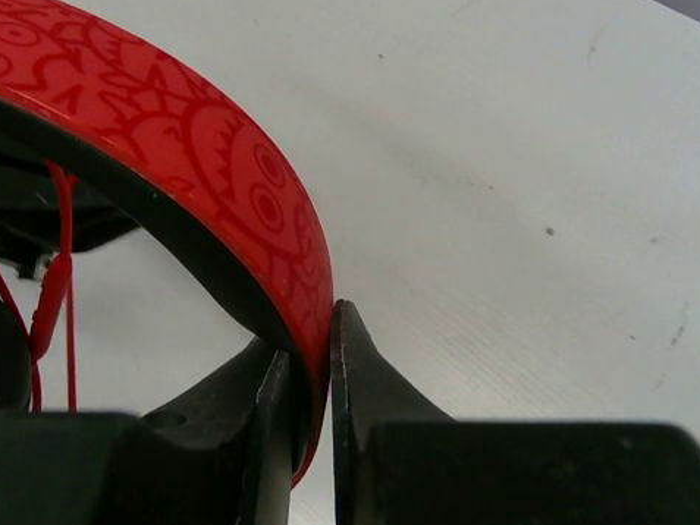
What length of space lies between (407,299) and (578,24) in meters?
0.275

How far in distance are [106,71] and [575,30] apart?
476mm

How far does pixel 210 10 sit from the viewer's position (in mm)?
541

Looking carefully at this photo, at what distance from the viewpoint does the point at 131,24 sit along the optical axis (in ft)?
1.810

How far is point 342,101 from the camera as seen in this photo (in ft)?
1.615

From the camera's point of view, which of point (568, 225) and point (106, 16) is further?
point (106, 16)

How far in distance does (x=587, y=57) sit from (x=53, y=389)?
0.513 meters

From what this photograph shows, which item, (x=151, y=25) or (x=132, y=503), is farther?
(x=151, y=25)

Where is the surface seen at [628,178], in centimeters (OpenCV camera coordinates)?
(21.2, -6.4, 43.7)

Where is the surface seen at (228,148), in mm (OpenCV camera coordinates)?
(-22, -21, 103)

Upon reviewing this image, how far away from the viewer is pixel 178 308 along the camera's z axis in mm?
464

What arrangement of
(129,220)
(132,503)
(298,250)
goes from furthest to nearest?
(129,220) → (298,250) → (132,503)

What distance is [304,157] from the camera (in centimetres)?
48.4

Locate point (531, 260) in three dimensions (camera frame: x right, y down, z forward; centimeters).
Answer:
(13.6, -0.2, 43.2)

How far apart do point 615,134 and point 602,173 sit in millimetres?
35

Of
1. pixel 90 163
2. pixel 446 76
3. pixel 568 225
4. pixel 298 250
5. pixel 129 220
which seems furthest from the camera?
pixel 446 76

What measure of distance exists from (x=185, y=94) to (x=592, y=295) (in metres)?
0.382

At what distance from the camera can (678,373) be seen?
39.6 cm

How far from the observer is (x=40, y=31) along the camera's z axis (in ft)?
0.291

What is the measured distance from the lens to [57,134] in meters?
0.086

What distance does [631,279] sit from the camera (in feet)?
1.369

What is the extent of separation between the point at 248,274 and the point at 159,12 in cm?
54.0

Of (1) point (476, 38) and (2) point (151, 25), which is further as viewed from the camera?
(2) point (151, 25)
